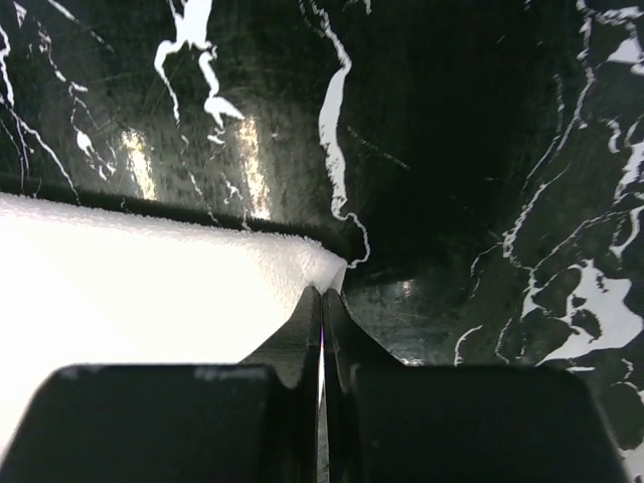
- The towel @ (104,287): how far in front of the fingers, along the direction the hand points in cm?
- 1.4 centimeters
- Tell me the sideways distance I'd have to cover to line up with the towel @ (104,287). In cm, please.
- 9.4 centimeters left
